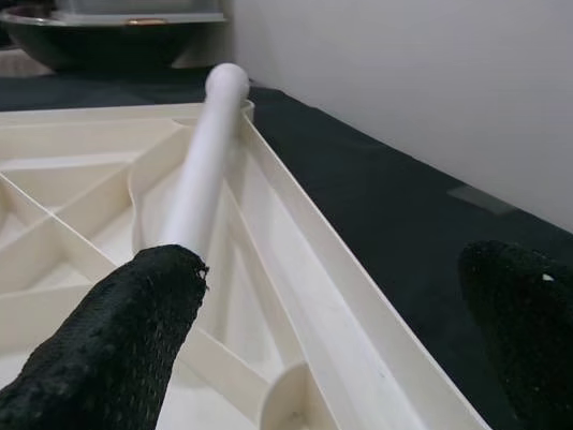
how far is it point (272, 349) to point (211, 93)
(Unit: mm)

That's roughly 274 millimeters.

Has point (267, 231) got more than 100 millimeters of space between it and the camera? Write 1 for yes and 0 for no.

1

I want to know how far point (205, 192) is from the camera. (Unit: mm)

Roughly 283 millimeters.

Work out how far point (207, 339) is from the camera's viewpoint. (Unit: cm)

Depth: 19 centimeters.

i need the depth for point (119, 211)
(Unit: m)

Point (119, 211) sits about 0.31 meters away.

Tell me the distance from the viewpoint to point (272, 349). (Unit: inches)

9 inches.

